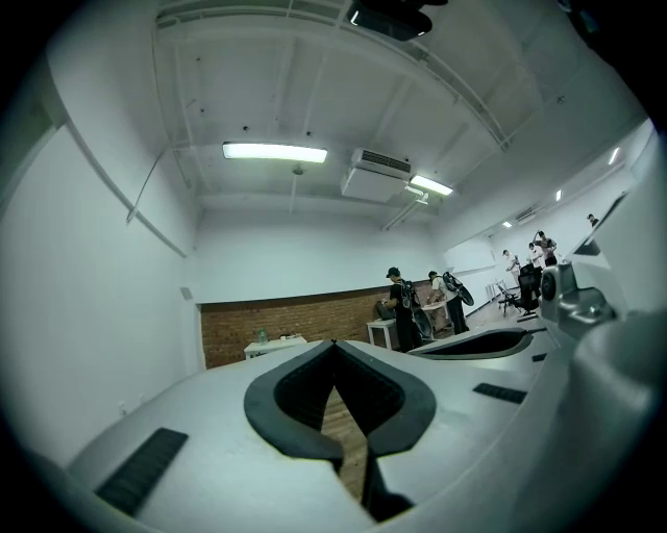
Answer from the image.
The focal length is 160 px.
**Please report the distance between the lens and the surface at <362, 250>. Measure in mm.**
Measured from the camera, the surface at <362, 250> is 3329mm away.

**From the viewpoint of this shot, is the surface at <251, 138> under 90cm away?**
no

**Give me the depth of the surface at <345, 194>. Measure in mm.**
From the lens, the surface at <345, 194> is about 2389mm away.

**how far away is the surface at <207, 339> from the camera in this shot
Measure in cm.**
The surface at <207, 339> is at a depth of 198.8cm.

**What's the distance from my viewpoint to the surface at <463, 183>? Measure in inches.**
The distance from the camera to the surface at <463, 183> is 123.0in.

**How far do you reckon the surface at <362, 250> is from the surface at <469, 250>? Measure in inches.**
The distance from the surface at <362, 250> to the surface at <469, 250> is 132.9in.

